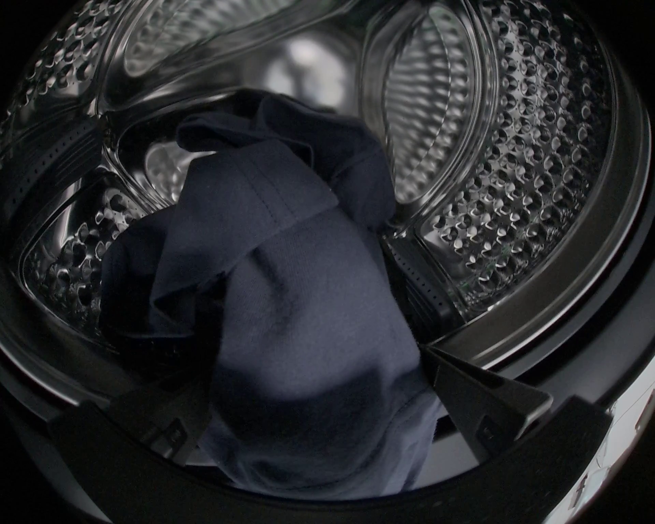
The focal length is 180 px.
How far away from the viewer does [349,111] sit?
5.46 inches
